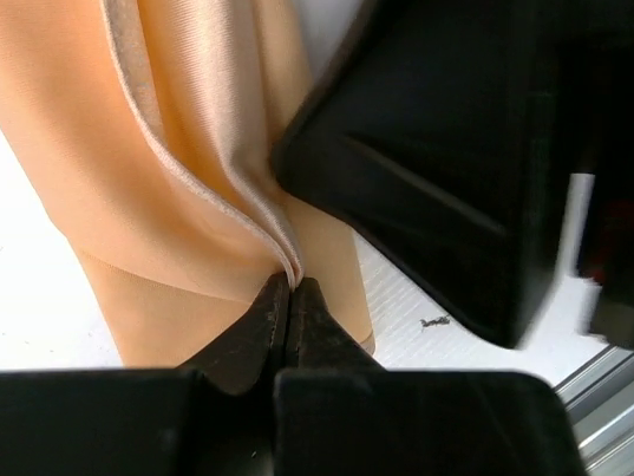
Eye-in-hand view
Along the camera's viewing axis, point column 98, row 225 is fourteen centimetres out.
Along the camera's viewing axis, point column 282, row 53 is fourteen centimetres out.
Along the camera's viewing axis, point column 39, row 242 is sixteen centimetres out.
Along the camera's viewing axis, point column 609, row 350 is twenty-one centimetres out.
Along the camera's viewing axis, point column 466, row 118 is eight centimetres out.
Along the camera's viewing axis, point column 523, row 295 is eight centimetres out.
In camera coordinates, point column 93, row 115 has a depth of thirteen centimetres.
